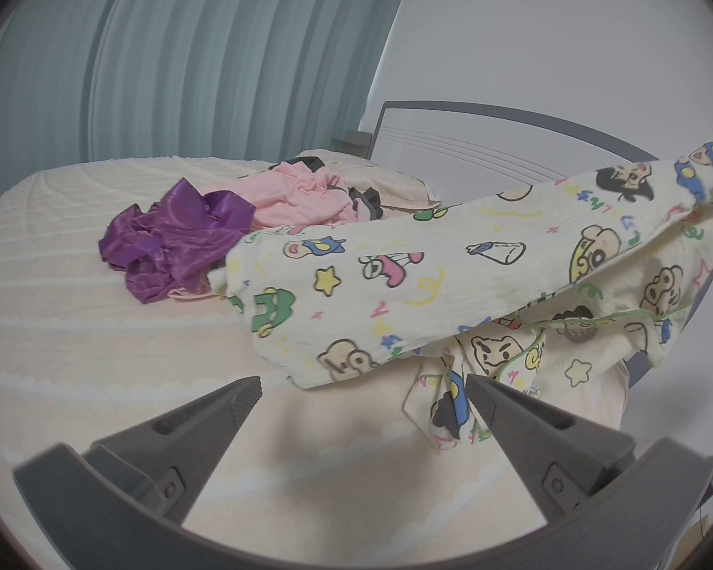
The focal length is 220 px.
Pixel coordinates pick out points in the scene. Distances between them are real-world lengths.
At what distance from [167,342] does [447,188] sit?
2.800 ft

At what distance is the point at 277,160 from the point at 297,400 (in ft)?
4.755

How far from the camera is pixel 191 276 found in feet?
0.656

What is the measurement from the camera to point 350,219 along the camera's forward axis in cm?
37.9

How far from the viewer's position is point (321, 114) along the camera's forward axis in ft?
3.879

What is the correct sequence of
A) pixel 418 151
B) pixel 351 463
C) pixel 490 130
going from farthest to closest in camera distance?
pixel 418 151, pixel 490 130, pixel 351 463

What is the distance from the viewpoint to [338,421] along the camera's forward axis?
161 mm

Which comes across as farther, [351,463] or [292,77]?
[292,77]

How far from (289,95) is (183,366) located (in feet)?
4.761

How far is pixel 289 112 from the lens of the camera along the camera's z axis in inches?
41.79

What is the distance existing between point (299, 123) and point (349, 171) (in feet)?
2.979

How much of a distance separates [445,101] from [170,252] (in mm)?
1002

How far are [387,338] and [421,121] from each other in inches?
39.97

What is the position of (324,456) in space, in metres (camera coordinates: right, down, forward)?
(-0.024, 0.126, 0.136)

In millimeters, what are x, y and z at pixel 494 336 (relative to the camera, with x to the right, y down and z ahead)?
(111, 43, 157)

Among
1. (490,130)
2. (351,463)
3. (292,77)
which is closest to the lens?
(351,463)

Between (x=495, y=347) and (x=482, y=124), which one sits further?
(x=482, y=124)

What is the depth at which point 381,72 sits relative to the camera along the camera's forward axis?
1002 millimetres

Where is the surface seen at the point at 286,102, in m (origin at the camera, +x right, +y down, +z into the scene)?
(-0.417, -1.064, 0.996)

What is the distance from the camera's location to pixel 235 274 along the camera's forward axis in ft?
0.645

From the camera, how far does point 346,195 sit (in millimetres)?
398

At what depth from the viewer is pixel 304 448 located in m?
0.138

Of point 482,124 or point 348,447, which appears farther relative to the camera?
point 482,124
